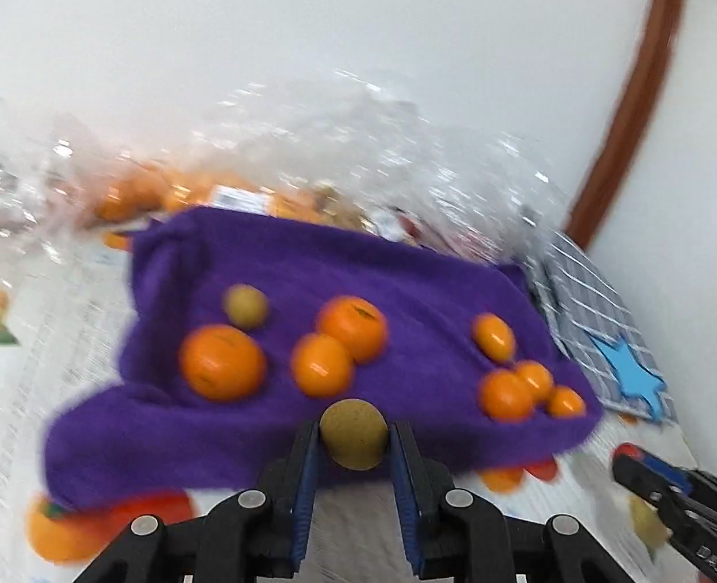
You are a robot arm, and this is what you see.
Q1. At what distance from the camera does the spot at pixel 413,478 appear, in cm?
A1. Around 8 centimetres.

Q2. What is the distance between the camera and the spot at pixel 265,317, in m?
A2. The camera is 0.24 metres from the spot at pixel 265,317.

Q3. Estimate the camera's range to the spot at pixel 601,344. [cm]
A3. Maybe 37 centimetres.

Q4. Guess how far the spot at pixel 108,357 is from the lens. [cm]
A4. About 17 centimetres.

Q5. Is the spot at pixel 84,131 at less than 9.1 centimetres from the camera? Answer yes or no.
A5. no

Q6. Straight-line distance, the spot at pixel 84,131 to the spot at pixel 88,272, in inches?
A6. Looks like 5 inches.

